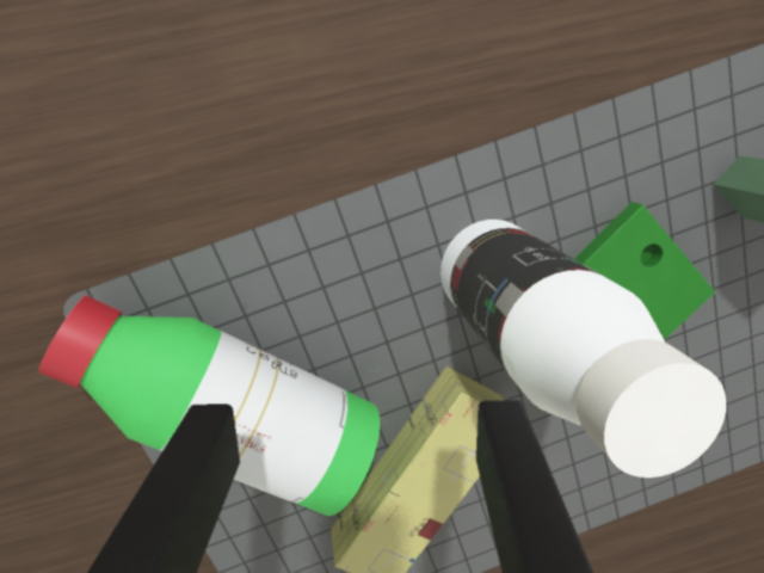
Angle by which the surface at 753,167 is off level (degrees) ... 90
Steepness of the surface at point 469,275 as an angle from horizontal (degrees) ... 90
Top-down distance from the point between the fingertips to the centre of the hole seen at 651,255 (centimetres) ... 13.9
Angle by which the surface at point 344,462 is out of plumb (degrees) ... 66
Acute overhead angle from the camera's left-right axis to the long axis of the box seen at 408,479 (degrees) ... 57
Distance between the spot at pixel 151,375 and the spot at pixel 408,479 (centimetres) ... 11.6
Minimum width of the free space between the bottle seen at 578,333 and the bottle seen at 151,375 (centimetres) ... 5.1
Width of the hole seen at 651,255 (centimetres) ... 1.1
